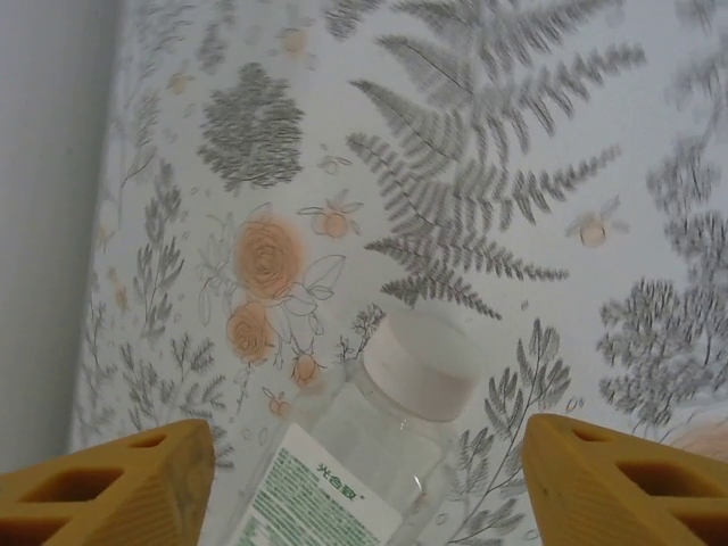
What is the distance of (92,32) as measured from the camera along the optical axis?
0.279m

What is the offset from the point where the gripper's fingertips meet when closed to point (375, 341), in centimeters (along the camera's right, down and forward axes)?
(0.4, -1.1, 6.0)

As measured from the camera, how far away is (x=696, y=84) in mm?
132

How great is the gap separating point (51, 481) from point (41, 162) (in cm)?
28.5

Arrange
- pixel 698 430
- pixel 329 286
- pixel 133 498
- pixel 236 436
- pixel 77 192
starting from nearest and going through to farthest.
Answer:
pixel 133 498, pixel 698 430, pixel 329 286, pixel 236 436, pixel 77 192

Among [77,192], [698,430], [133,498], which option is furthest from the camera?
[77,192]

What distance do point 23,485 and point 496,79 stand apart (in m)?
0.167

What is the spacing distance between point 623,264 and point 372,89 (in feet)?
0.371

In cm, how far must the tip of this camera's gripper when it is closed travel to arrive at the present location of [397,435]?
6.6

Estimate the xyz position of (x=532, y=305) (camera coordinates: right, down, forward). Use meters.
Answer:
(0.063, 0.012, 0.162)

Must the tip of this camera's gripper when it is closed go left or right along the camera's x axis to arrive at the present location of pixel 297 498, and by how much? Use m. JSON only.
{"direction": "left", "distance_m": 0.026}

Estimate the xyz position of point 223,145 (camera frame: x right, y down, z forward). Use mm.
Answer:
(-66, -63, 218)

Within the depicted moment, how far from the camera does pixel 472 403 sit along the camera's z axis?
178mm

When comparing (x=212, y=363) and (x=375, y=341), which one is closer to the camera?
(x=375, y=341)

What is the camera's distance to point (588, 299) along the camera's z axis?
6.04 inches

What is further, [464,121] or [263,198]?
[263,198]

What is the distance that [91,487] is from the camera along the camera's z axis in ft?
0.236

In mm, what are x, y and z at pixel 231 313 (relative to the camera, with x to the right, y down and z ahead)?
(-66, 21, 232)

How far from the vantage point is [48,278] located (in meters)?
0.318

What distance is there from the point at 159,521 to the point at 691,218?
160 millimetres

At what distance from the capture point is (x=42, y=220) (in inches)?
11.75

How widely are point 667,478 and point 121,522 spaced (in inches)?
3.25

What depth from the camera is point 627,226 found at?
0.476 feet

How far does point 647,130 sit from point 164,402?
0.274 m

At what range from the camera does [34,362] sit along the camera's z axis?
33.5 centimetres

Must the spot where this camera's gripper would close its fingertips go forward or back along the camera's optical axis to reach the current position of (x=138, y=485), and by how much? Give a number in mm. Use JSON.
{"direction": "back", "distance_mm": 28}

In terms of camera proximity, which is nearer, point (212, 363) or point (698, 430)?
point (698, 430)
